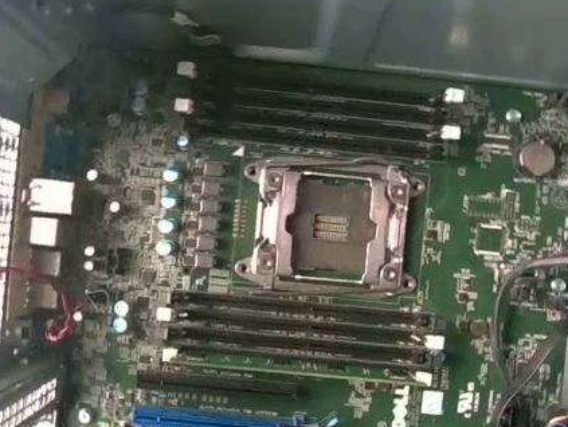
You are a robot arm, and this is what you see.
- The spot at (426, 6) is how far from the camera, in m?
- Looks like 0.229 metres.
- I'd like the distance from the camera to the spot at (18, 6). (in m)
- Roughly 0.207 metres.
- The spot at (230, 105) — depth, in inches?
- Around 12.0 inches.
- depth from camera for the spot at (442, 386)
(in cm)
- Depth: 29.8 centimetres.
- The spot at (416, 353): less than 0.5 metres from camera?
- yes
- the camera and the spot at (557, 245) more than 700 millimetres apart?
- no
